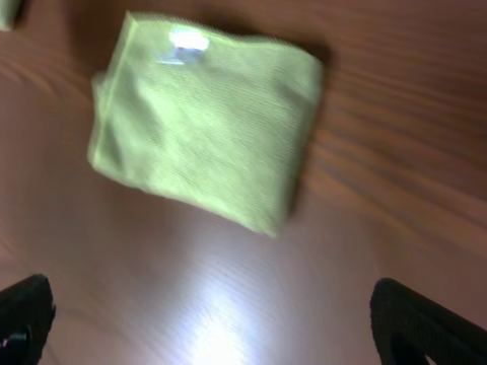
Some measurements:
in my own camera frame should I move up or down so I'm pointing straight at the cloth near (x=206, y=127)
up

Tell me the along-axis distance from the gripper's tips to the cloth. (Unit: cm) Just the number.
14

